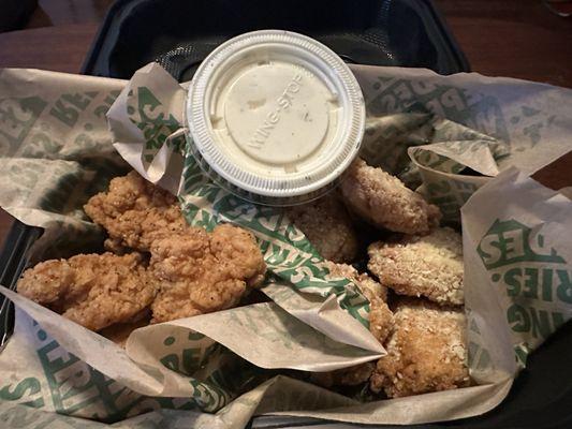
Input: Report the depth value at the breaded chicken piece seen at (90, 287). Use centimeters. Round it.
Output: ~34 centimeters
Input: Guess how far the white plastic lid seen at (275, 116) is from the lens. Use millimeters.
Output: ~350 millimeters
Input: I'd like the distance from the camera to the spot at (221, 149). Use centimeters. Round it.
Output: ~34 centimeters
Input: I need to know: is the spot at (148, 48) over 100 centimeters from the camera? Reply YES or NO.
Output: NO
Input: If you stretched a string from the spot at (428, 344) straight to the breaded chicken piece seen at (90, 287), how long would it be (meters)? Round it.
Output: ~0.14 meters
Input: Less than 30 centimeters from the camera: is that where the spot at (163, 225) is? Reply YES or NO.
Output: NO
